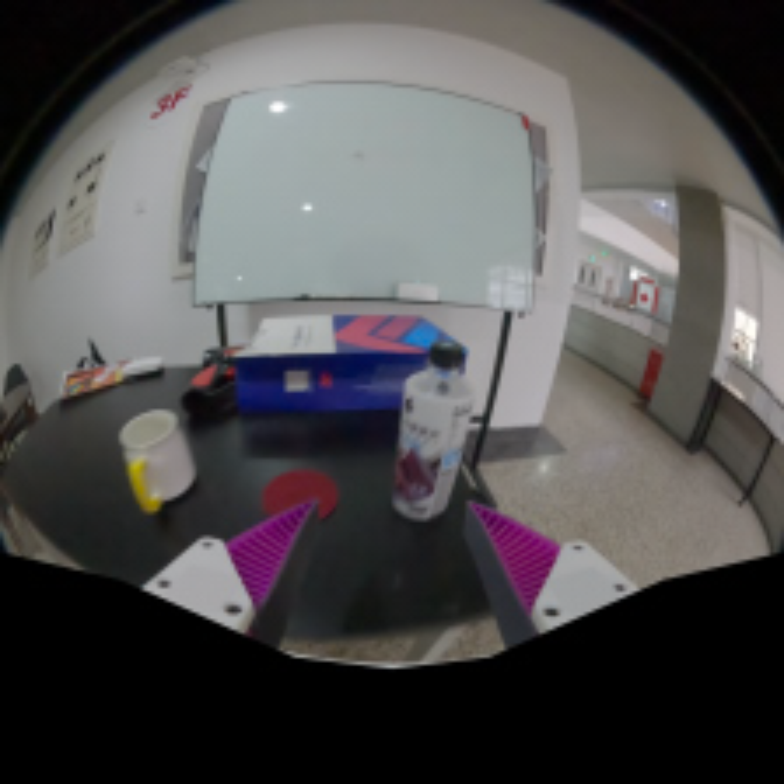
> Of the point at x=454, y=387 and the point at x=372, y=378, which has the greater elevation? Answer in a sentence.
The point at x=454, y=387 is higher.
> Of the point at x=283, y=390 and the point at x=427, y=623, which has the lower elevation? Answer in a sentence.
It's the point at x=427, y=623.
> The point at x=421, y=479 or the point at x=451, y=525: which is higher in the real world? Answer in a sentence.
The point at x=421, y=479 is higher.
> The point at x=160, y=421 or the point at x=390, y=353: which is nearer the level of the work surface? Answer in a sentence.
The point at x=160, y=421 is lower.
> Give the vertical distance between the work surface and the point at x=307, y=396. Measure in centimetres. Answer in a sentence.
It's 2.5 centimeters up.
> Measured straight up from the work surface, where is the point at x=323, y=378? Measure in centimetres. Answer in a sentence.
It's 5.7 centimeters up.
